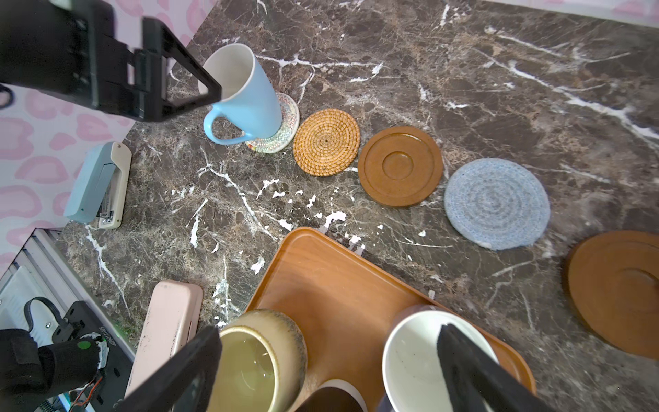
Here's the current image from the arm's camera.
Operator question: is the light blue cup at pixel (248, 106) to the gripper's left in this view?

yes

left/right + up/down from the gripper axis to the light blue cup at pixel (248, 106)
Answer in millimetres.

99 left; 61 up

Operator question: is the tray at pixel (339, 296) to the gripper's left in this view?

no

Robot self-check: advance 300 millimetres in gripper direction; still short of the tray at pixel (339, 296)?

no

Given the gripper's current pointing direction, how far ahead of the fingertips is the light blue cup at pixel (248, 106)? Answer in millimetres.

261

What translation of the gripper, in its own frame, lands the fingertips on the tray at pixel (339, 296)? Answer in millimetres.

19 right; 142 down; 154 forward

